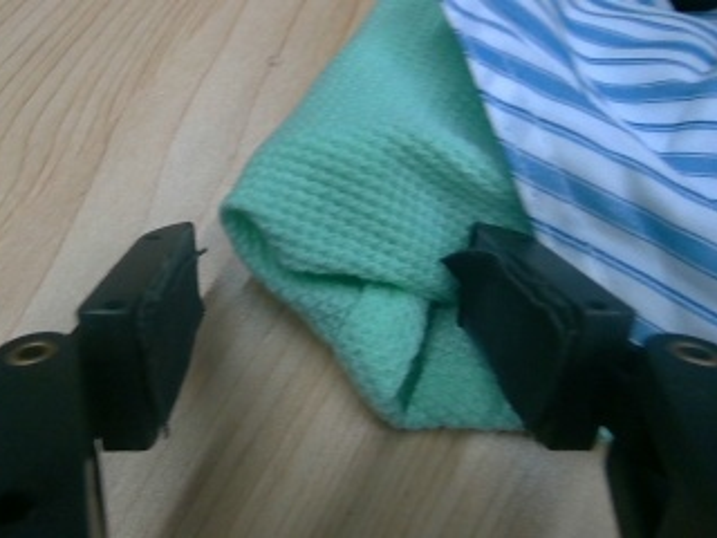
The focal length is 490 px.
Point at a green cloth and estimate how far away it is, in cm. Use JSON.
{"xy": [375, 175], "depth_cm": 8.5}
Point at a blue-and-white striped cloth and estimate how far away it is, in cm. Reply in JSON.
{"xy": [626, 84], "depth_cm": 12.0}
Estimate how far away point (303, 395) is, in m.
0.10
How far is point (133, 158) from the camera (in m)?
0.12
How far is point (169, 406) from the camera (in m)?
0.08
